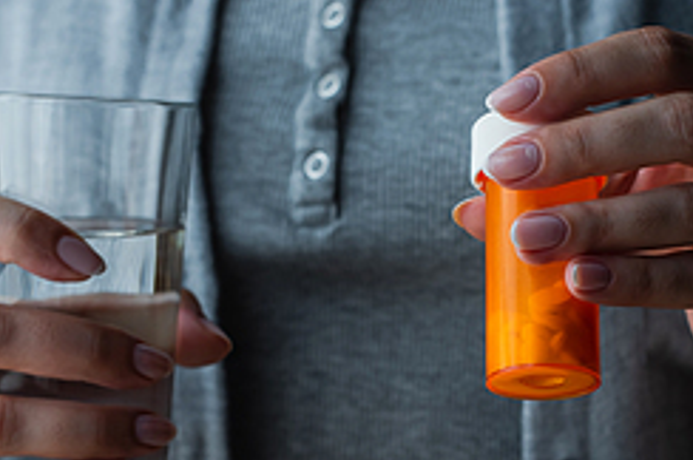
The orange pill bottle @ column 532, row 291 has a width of 3.1 cm.
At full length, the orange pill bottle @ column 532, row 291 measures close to 8.2 cm.
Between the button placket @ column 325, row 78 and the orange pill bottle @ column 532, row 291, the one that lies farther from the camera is the button placket.
